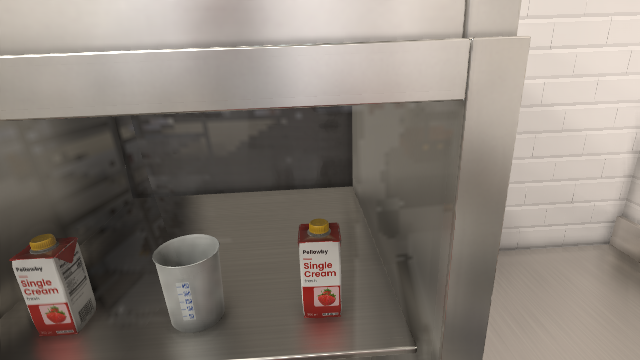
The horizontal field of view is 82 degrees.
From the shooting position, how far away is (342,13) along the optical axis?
0.277 meters

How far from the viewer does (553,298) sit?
0.938 m

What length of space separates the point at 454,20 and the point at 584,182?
3.520 ft

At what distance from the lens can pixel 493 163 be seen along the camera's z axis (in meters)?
0.298

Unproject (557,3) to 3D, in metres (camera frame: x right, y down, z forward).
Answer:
(0.598, -0.444, 0.920)

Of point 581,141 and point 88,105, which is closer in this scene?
point 88,105

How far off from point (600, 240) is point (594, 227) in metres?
0.058

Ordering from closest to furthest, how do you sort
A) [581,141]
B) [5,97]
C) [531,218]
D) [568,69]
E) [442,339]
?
[5,97], [442,339], [568,69], [581,141], [531,218]

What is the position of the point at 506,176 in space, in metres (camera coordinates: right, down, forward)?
(0.154, -0.003, 0.302)

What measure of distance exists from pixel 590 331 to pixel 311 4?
0.958 metres

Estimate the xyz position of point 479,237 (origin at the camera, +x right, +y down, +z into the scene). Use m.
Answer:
(0.140, 0.050, 0.321)

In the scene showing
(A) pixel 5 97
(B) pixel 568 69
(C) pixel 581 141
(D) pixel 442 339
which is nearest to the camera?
(A) pixel 5 97

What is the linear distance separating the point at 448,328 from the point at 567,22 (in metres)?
0.949

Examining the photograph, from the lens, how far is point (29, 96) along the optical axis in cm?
26.0

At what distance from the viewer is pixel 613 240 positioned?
1.157 meters

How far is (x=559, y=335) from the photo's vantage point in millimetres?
821

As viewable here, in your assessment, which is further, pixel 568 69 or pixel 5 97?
pixel 568 69

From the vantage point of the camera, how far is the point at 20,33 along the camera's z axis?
26.9cm

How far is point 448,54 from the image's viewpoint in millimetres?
267

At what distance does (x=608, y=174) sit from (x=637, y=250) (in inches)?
9.28

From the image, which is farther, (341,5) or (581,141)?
(581,141)

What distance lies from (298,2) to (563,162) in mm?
1082

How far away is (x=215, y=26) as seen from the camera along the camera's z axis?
0.275m
